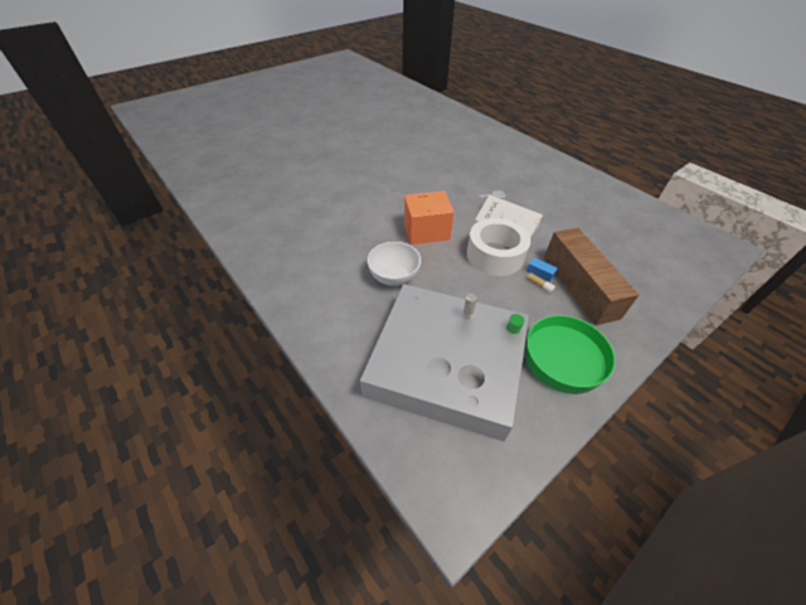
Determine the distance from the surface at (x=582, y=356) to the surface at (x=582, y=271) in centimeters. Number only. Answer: 14.5
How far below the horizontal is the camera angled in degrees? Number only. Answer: 50
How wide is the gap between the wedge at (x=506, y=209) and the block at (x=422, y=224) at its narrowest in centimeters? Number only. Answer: 7.1
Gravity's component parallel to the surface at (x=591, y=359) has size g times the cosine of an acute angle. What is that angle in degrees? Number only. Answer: 90
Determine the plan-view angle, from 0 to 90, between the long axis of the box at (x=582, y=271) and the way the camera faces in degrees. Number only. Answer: 17
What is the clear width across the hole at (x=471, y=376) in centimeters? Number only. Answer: 3.7
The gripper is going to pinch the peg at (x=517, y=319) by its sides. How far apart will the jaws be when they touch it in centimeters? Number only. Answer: 2.2
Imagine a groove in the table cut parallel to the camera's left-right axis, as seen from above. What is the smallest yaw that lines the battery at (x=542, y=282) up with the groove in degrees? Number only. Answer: 44
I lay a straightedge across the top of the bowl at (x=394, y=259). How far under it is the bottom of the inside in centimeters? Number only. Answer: 3.8
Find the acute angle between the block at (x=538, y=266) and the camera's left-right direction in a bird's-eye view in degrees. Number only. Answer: 37
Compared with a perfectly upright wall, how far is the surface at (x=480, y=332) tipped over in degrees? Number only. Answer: 90
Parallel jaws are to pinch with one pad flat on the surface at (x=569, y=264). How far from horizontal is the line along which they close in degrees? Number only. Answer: 1
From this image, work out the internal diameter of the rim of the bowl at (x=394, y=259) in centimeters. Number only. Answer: 9.0
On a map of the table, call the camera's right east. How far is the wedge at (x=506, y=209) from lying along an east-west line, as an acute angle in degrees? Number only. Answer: 35
